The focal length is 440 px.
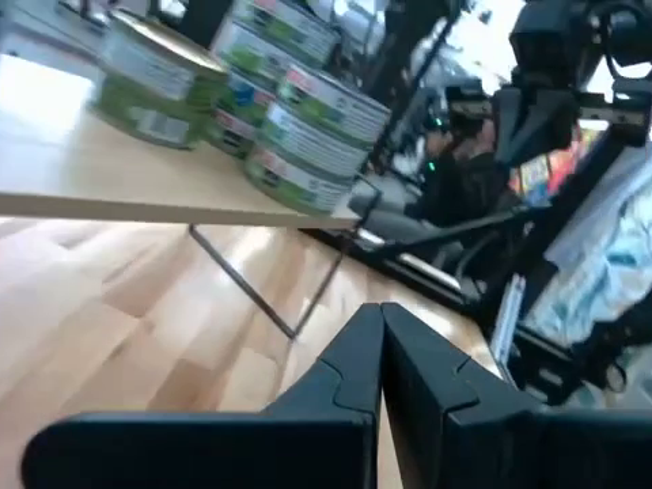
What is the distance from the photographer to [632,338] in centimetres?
76.1

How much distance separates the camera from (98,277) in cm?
39.4

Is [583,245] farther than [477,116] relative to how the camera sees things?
Yes

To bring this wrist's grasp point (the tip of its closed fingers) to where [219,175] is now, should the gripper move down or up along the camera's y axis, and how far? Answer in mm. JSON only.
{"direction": "up", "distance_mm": 69}

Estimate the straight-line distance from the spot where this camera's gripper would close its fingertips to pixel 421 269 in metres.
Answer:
0.737

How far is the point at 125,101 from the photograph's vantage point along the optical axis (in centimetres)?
29.3

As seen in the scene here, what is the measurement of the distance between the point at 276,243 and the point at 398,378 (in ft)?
1.865

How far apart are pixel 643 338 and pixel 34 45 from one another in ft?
16.226

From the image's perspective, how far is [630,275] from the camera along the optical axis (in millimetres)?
2729

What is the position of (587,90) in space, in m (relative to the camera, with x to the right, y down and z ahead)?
(0.227, -0.134, 0.371)

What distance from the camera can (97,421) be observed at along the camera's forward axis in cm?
3.5

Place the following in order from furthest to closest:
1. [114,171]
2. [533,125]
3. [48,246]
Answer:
[48,246] → [533,125] → [114,171]

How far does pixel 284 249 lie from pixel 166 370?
1.054 feet

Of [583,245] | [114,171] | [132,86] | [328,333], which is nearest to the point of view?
[114,171]

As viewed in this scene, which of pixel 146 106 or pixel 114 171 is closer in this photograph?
pixel 114 171

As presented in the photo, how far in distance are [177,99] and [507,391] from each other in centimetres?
29.4

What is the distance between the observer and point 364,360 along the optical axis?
7.2 centimetres

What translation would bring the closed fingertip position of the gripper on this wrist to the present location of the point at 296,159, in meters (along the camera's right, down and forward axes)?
(-0.035, -0.081, 0.211)

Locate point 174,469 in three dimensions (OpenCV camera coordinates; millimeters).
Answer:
(-12, 19, 36)

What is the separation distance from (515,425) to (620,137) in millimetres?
422

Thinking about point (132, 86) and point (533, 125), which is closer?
point (132, 86)

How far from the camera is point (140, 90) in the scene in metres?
0.290

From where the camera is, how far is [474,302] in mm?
771

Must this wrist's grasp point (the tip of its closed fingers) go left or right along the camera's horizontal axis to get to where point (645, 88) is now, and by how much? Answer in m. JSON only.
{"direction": "right", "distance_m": 0.236}

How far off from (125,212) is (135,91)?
10.9 centimetres

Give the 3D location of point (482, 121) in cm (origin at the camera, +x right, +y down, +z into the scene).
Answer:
(16.0, -12.5, 44.1)

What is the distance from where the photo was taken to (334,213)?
38.3cm
